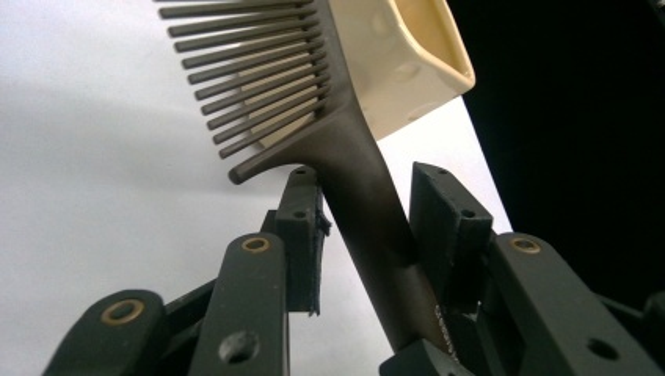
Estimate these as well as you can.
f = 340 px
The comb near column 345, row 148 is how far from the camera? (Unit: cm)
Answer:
approximately 9.5 cm
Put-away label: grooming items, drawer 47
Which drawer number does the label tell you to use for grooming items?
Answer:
Drawer 47
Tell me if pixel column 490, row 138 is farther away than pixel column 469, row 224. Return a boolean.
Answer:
true
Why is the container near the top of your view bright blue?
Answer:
It isn't bright blue; the container is a pale cream colour.
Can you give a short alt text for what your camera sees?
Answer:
A dark comb lies between black gripper jaws, with a cream container behind it on a white surface.
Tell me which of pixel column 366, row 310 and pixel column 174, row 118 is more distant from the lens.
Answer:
pixel column 366, row 310
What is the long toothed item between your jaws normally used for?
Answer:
It is normally used for combing and detangling hair.
